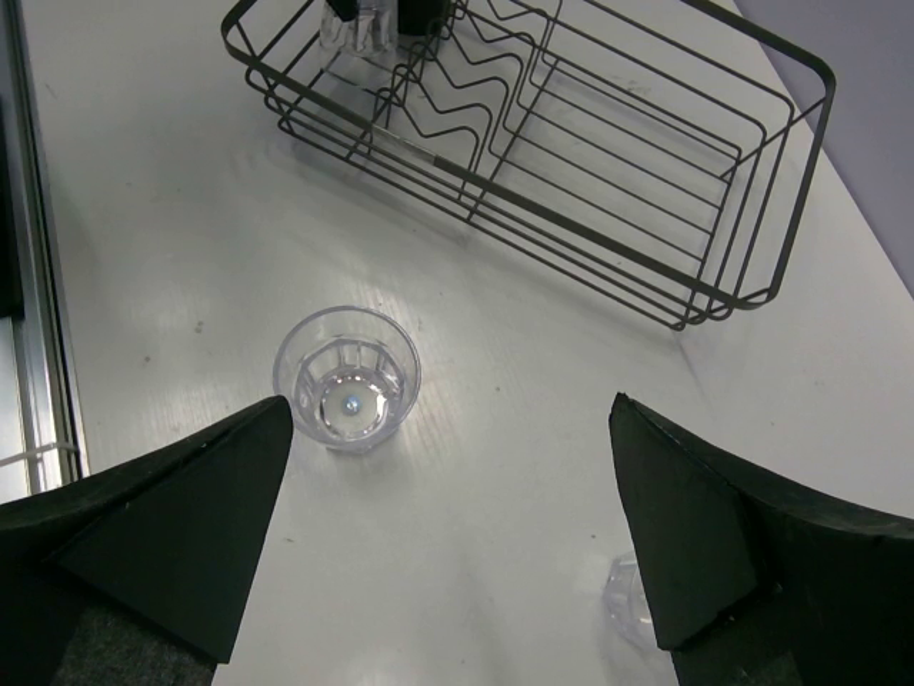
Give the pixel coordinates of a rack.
column 571, row 159
